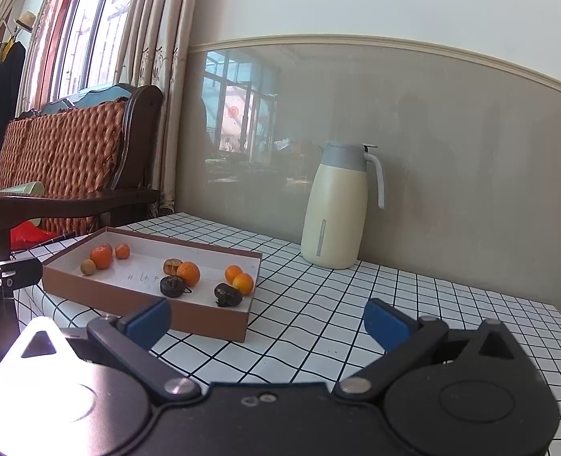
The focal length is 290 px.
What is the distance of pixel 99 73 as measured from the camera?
126.0cm

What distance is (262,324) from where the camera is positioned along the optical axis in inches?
15.91

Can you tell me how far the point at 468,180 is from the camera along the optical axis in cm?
60.0

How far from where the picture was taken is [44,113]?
113.4 centimetres

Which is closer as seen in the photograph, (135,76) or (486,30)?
(486,30)

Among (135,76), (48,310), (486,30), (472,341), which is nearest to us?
(472,341)

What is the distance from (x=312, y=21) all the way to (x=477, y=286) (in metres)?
0.827

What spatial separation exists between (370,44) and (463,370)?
2.579ft

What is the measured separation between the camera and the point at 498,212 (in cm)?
57.8

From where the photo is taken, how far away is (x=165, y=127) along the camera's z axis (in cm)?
87.0

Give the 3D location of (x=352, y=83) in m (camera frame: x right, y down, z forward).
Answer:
(0.183, -0.360, 0.674)

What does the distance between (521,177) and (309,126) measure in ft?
1.855

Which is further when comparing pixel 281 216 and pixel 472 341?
pixel 281 216

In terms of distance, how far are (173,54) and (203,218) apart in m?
0.560

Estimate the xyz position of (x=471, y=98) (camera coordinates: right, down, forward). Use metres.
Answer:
(0.459, -0.307, 0.559)

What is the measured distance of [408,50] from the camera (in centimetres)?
59.7

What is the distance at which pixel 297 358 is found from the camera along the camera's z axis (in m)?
0.340

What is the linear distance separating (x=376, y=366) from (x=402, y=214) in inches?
26.73

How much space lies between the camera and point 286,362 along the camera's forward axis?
33.0 cm

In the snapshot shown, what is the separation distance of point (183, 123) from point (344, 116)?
0.524 m

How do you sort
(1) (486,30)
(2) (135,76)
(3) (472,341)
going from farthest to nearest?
(2) (135,76) → (1) (486,30) → (3) (472,341)

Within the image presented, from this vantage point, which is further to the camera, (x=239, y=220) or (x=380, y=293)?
(x=239, y=220)

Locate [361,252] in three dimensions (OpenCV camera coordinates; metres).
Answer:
(0.207, 0.061, 0.739)
